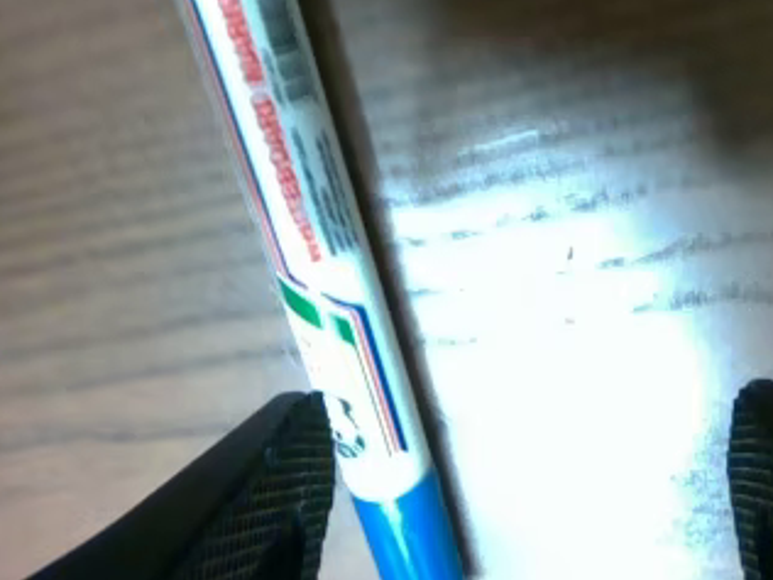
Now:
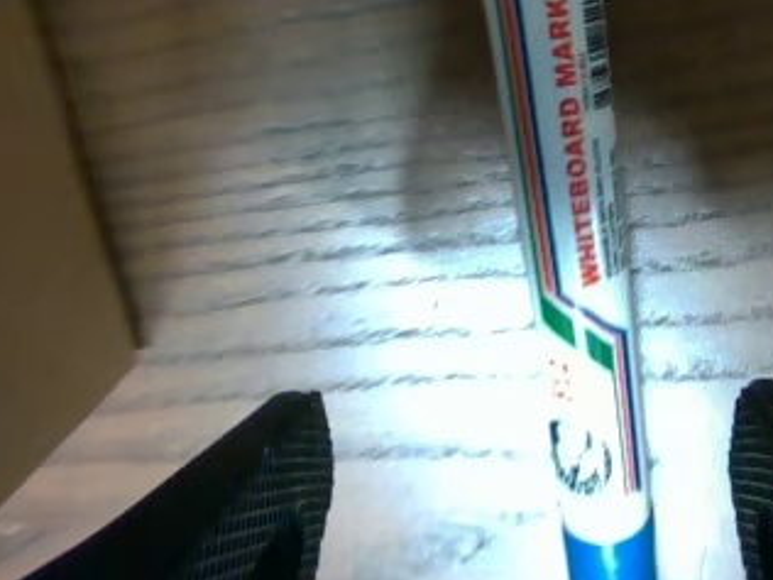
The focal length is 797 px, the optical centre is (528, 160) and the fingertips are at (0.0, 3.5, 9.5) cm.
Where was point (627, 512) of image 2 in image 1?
[400, 471]
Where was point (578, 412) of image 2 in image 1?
[331, 383]
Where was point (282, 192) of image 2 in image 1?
[58, 197]
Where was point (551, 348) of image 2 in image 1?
[299, 328]
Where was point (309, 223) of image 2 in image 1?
[88, 224]
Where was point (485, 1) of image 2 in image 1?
[179, 7]
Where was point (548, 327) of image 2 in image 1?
[291, 310]
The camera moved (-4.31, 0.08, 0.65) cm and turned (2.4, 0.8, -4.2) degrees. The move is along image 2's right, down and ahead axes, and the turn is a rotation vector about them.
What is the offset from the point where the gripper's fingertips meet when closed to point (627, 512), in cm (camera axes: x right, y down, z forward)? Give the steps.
Match in image 1: (400, 471)
Lens distortion: small
Corrected for the turn = (400, 471) rotated by (-2.4, -0.8, 4.2) degrees = (362, 500)
Disparity in x = 362 - 627 = -265 px
Pixels from centre = 362 - 528 = -166 px
Depth = (focal length * move right - pixels from centre * move ahead) / disparity = (797 * (-4.31) - (-166) * 0.65) / (-265) = (-3435.07 - (-107.9)) / (-265) = -3327.17 / (-265) = 12.6 cm
Right of the camera = (x - centre x) * depth / focal length = (627 - 528) * 12.6 / 797 = 1.6 cm
Down from the camera = (y - centre y) * depth / focal length = (512 - 160) * 12.6 / 797 = 5.6 cm
Offset = (right, down, depth) - fingertips = (1.6, 5.6, 12.6) - (0.0, 3.5, 9.5) = (1.6, 2.1, 3.1) cm
Between the fingers? no
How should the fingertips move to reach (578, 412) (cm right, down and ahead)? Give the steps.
Match in image 1: (331, 383)
Lens distortion: small
Corrected for the turn = (331, 383) rotated by (-2.4, -0.8, 4.2) degrees = (299, 405)
Disparity in x = 299 - 578 = -279 px
Pixels from centre = 299 - 528 = -229 px
Depth = (focal length * move right - pixels from centre * move ahead) / disparity = (797 * (-4.31) - (-229) * 0.65) / (-279) = (-3435.07 - (-148.85)) / (-279) = -3286.22 / (-279) = 11.8 cm
Right of the camera = (x - centre x) * depth / focal length = (578 - 528) * 11.8 / 797 = 0.7 cm
Down from the camera = (y - centre y) * depth / focal length = (412 - 160) * 11.8 / 797 = 3.7 cm
Offset = (right, down, depth) - fingertips = (0.7, 3.7, 11.8) - (0.0, 3.5, 9.5) = (0.7, 0.2, 2.3) cm
Between the fingers? no
